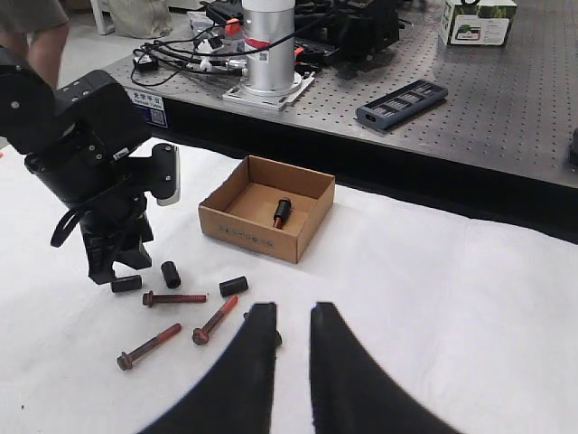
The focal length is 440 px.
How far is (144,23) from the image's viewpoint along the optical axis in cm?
364.0

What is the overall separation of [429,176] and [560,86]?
1.401ft

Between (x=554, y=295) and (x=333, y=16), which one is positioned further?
(x=333, y=16)

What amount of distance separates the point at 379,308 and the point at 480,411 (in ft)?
0.490

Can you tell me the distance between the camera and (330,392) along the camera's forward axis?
0.077m

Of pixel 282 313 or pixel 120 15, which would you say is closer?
pixel 282 313

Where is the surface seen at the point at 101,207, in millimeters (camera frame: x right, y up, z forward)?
(-187, -11, 434)

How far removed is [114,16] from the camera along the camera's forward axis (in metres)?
3.674

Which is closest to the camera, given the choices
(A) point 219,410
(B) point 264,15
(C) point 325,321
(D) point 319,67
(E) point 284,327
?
(A) point 219,410

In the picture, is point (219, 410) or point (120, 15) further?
point (120, 15)

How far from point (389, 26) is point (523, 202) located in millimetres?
574

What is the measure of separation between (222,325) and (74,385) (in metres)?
0.164

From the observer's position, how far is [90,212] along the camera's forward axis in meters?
0.438

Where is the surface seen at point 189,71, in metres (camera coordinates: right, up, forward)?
(-0.231, 0.278, 0.986)

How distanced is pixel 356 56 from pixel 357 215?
50.2 centimetres

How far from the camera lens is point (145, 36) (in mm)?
3705

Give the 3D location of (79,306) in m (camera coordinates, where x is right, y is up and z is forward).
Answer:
(-0.265, -0.137, 0.550)

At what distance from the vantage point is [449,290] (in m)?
0.560

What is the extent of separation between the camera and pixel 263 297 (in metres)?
0.556

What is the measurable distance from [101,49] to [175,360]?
3561mm

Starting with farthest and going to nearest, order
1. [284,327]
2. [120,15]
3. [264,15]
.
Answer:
[120,15], [264,15], [284,327]

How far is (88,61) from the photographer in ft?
10.843

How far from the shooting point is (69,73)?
3127 millimetres
